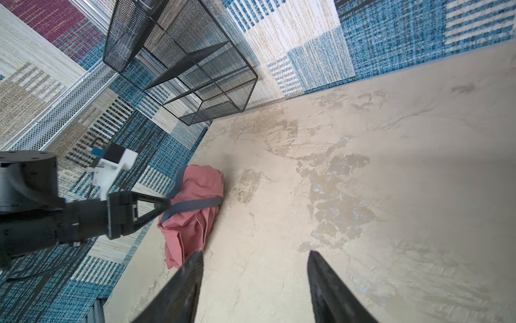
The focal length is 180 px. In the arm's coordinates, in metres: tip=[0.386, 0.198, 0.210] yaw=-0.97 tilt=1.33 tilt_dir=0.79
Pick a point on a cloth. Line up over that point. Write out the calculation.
Cloth: pixel (195, 201)
Where the gripper would land: (356, 311)
Error right in the image ≈ -0.241 m
Error up in the image ≈ 0.189 m
Image right, in the arm's axes = (cos(yaw), sin(yaw)) = (cos(-0.97), sin(-0.97)) = (0.565, -0.825)
Image up, in the arm's axes = (-sin(yaw), cos(yaw)) = (0.825, 0.565)
Move = error right × image right + error up × image up = -0.241 × (0.565, -0.825) + 0.189 × (0.825, 0.565) = (0.020, 0.306) m
New position = tip + move = (0.386, 0.198) + (0.020, 0.306) = (0.406, 0.504) m
Length of the move = √(0.020² + 0.306²) = 0.307 m
Lined up to begin with (within 0.02 m)? 0.307 ≥ 0.02, so no
